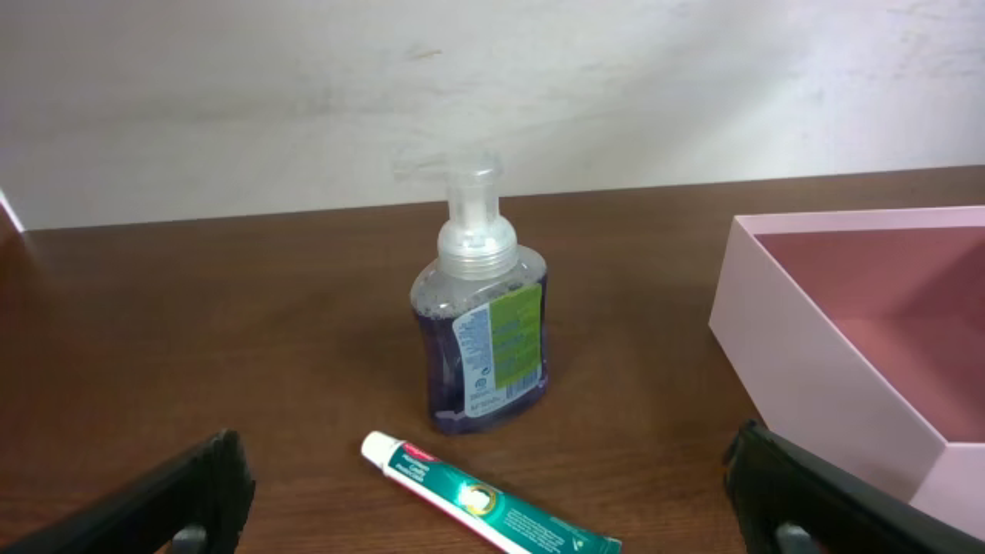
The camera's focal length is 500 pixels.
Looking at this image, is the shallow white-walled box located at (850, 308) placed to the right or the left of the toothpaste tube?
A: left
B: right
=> B
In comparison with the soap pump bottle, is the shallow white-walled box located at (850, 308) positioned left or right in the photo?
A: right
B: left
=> A
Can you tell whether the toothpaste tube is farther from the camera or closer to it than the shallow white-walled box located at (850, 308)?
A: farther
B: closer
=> B
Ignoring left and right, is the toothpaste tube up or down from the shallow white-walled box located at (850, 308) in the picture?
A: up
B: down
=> B
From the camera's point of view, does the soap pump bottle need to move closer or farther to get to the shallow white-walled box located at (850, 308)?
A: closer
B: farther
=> B
